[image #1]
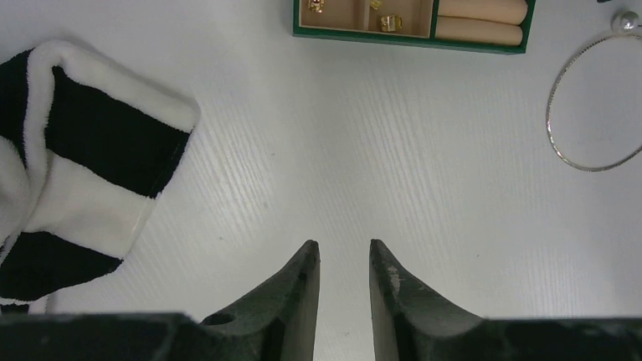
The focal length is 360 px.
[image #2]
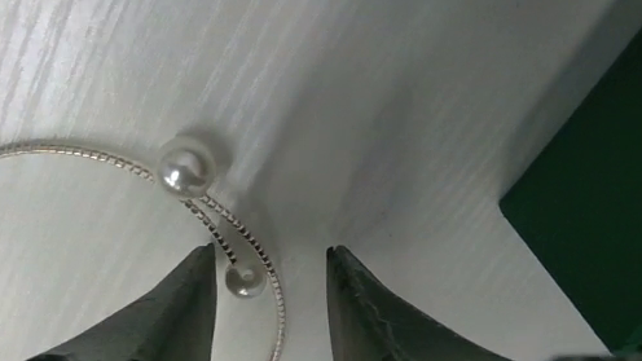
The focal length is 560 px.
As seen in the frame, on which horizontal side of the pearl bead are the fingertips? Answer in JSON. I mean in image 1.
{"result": "left"}
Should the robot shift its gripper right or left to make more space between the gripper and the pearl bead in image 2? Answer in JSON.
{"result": "right"}
